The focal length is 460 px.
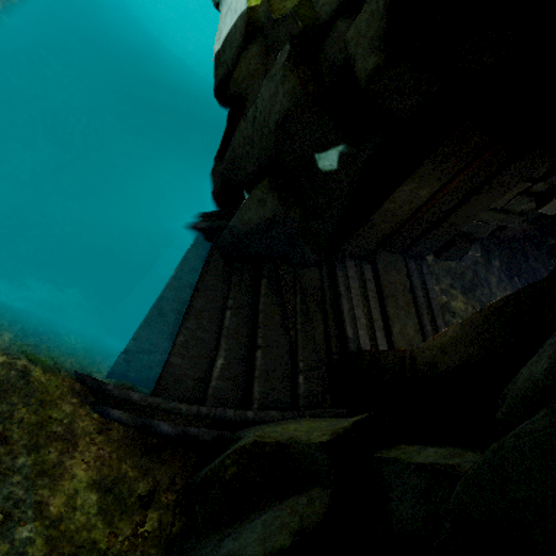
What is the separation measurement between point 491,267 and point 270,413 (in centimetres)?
551

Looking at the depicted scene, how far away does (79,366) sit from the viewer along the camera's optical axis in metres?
6.87

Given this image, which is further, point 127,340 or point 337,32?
point 127,340

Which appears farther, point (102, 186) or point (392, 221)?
point (102, 186)

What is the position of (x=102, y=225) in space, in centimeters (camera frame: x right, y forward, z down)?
(-332, 885, -95)

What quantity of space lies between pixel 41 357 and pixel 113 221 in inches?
128

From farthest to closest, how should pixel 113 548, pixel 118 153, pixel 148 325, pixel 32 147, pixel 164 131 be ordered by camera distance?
pixel 164 131 → pixel 118 153 → pixel 32 147 → pixel 148 325 → pixel 113 548

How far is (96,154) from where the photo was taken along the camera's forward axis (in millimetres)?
9620

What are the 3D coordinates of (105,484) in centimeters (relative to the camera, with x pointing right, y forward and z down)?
(-222, 569, 266)

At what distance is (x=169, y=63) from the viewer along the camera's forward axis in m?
11.9

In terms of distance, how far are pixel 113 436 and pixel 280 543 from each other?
3.37 metres

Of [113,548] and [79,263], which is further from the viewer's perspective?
[79,263]

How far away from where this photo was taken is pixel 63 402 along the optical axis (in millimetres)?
6328

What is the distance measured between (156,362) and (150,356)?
0.44 feet

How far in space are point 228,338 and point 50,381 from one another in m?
2.70

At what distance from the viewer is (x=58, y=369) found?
6.68 m

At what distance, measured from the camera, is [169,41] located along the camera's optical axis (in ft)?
40.4

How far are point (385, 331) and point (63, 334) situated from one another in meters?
5.08

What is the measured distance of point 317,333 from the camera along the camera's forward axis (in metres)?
7.47

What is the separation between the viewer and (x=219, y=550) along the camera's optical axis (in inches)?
162

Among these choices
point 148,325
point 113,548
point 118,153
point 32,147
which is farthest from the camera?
point 118,153

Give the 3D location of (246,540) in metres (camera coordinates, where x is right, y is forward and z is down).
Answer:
(-0.29, 4.00, 2.40)

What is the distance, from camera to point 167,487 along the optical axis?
585 cm
